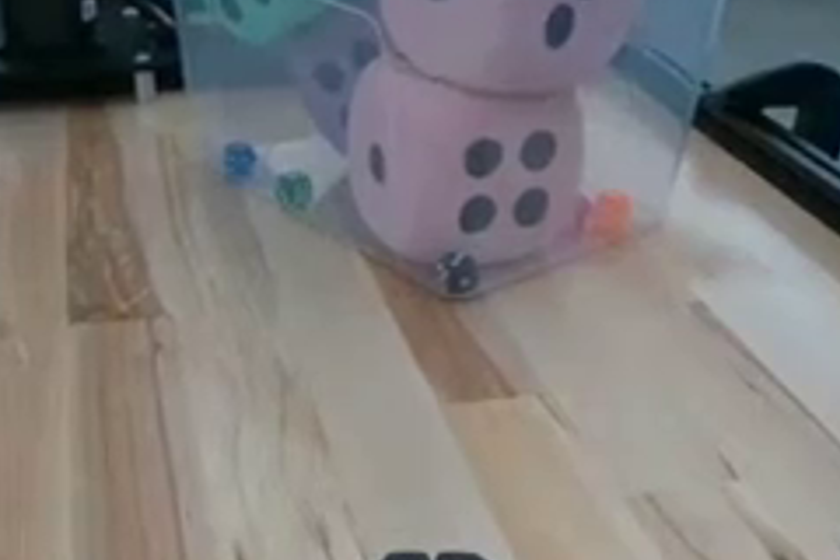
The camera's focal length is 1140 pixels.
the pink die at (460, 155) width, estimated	101mm
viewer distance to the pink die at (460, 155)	457mm
